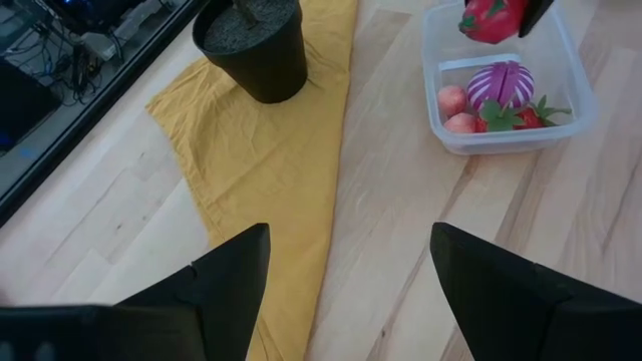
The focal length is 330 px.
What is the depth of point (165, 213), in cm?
36.8
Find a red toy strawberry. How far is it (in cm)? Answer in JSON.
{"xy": [492, 19], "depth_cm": 26.3}
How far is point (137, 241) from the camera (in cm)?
36.0
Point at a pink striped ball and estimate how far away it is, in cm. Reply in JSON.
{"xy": [503, 79], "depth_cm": 28.4}
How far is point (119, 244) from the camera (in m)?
0.364
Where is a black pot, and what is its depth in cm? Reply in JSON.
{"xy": [266, 66], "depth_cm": 33.6}
